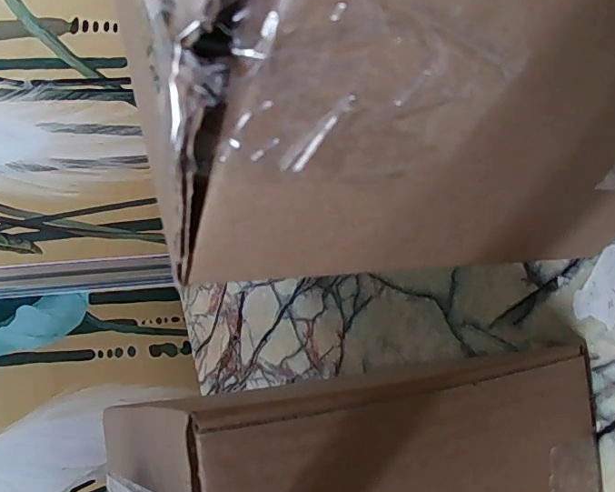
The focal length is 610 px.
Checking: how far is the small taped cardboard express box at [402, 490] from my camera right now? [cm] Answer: About 17.3cm
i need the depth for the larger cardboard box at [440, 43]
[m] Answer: About 0.102m
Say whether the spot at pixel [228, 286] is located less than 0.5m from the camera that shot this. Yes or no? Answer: No
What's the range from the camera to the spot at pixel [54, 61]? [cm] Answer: About 52.8cm
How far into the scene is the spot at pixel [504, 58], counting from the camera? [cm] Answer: About 10.9cm
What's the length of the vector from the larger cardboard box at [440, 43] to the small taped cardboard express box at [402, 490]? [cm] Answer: About 13.0cm
